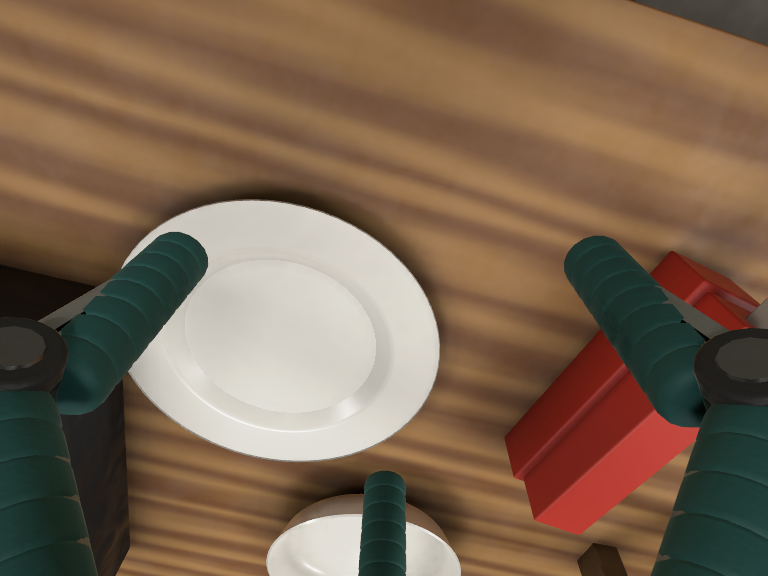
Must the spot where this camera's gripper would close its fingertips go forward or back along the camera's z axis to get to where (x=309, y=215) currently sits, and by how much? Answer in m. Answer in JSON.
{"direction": "forward", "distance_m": 0.179}

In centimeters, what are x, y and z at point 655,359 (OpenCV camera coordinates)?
(4.4, 1.2, 7.5)

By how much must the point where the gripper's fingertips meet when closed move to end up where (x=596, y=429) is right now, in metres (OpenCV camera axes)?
(0.156, 0.087, 0.208)

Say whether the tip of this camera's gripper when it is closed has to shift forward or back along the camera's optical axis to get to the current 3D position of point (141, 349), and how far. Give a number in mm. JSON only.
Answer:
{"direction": "back", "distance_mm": 43}

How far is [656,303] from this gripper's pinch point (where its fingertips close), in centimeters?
6.9

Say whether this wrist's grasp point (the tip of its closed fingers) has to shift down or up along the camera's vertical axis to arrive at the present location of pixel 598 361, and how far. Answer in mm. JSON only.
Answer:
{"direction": "down", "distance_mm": 40}

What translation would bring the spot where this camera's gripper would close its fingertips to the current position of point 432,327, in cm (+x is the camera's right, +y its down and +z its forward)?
(3.7, 1.4, 22.3)

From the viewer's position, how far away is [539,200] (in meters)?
0.315

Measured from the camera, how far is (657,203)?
313mm

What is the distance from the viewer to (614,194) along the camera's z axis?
0.311 meters

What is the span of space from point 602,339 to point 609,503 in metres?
0.123

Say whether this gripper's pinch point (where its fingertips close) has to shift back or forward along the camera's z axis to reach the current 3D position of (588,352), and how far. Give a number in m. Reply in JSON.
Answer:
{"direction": "forward", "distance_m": 0.240}

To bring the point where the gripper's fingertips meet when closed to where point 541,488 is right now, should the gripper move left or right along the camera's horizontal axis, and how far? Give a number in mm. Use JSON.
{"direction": "right", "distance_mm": 126}

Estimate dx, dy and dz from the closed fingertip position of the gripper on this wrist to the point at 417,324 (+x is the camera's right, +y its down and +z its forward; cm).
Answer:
(2.5, 1.1, 22.3)

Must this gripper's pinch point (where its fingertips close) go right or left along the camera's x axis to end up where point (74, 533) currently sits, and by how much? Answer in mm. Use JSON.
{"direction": "left", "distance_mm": 38}

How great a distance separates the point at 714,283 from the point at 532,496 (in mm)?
210

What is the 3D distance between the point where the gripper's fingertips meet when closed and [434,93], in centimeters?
20.8

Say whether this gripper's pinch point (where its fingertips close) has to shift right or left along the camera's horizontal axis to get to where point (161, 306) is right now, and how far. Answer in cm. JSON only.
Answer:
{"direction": "left", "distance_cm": 4.5}

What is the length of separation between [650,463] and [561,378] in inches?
3.49

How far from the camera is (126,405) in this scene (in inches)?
17.01
